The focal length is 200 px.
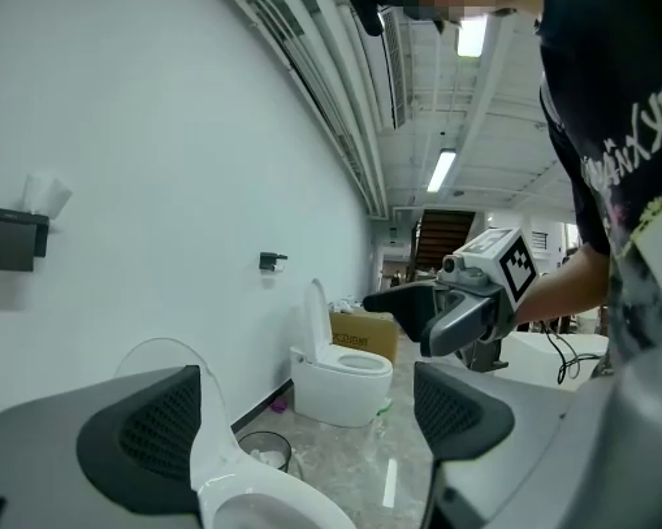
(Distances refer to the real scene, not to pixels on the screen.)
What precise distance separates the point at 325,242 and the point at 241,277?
49.14 inches

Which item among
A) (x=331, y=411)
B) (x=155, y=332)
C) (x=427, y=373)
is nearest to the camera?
(x=427, y=373)

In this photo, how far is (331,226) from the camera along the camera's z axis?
7.398 feet

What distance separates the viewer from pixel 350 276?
3196 mm

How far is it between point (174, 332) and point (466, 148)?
326.4 cm

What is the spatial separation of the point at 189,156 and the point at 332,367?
4.369ft

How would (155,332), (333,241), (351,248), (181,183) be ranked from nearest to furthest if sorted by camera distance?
(155,332)
(181,183)
(333,241)
(351,248)

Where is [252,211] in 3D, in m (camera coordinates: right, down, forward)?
(-0.438, -0.307, 1.038)

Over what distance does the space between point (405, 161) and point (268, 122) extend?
2501 millimetres

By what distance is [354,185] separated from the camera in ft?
10.74

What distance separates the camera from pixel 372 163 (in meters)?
2.51

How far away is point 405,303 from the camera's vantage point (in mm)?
252

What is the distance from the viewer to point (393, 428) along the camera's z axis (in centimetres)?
107.5

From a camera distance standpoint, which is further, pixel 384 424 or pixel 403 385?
pixel 403 385

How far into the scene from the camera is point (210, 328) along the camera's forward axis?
2.564 ft

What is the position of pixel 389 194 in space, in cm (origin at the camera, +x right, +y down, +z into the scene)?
(125.2, -148.5, 400.7)

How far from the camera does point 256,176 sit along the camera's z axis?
104.0 centimetres

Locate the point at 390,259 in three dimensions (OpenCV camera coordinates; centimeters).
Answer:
(160.6, -14.2, 520.5)

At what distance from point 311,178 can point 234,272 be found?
1.19 meters

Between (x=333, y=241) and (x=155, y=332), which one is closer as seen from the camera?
(x=155, y=332)

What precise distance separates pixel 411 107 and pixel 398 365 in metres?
2.92

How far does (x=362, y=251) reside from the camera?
400.1 centimetres

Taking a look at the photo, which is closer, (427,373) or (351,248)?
(427,373)
